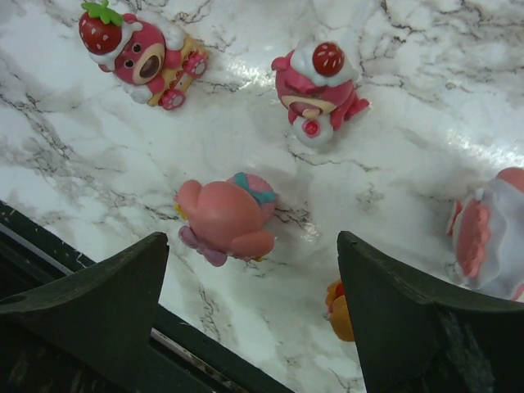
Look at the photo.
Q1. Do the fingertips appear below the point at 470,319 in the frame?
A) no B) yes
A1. A

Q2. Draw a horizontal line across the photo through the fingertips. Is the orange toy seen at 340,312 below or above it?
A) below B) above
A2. A

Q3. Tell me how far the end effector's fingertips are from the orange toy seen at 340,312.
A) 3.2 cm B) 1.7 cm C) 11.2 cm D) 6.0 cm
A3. D

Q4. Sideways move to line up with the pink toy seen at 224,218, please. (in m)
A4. 0.014 m to the left

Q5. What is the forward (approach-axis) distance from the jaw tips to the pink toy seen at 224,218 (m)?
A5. 0.016 m

